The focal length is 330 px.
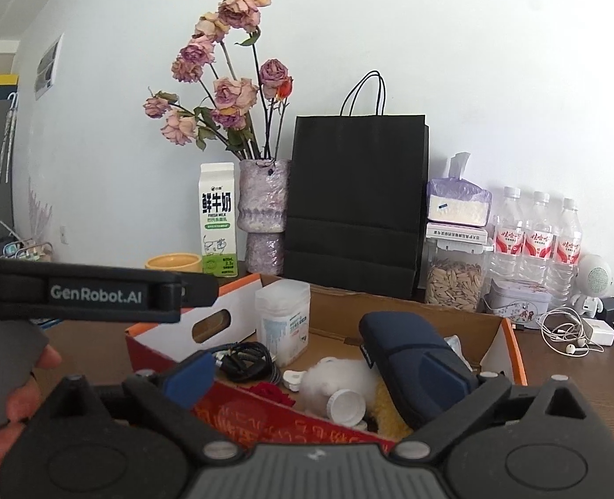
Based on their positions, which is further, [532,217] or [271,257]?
[271,257]

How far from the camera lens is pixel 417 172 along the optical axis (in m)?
0.507

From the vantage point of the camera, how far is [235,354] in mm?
332

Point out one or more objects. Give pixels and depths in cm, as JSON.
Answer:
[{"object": "plush toy", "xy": [339, 376], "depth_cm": 25.2}, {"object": "white cap", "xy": [345, 405], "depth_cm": 23.2}, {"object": "navy case", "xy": [410, 355], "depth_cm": 21.9}]

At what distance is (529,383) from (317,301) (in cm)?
29.1

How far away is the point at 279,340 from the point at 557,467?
1.033ft

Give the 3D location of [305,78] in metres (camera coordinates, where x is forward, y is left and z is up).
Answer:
(0.679, 0.007, 0.393)

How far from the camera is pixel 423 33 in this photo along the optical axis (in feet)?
1.801

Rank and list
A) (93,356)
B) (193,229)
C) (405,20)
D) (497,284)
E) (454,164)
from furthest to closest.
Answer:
(193,229)
(405,20)
(454,164)
(497,284)
(93,356)

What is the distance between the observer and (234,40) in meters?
0.727

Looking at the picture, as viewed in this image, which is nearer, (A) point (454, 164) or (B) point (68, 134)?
(A) point (454, 164)

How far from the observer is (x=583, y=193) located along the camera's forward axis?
46.8 cm

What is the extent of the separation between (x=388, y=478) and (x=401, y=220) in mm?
520

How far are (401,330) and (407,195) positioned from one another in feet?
1.072

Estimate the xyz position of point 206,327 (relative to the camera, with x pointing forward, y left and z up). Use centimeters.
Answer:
(36.0, 11.7, -8.8)

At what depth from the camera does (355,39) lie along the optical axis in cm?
61.3

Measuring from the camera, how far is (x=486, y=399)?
0.068 m

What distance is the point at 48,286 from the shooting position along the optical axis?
0.285 feet
